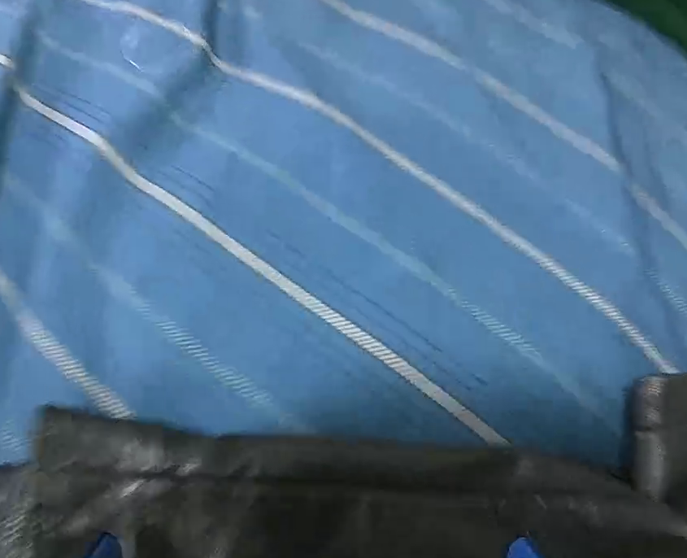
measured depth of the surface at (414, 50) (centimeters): 24.1
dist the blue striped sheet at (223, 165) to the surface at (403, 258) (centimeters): 8.2
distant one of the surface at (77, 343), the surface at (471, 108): surface at (471, 108)
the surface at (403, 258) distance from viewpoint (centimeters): 19.2
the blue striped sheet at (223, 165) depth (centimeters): 20.0
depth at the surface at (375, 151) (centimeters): 20.9
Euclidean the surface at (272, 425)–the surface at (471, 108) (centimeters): 16.9
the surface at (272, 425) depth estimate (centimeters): 16.3
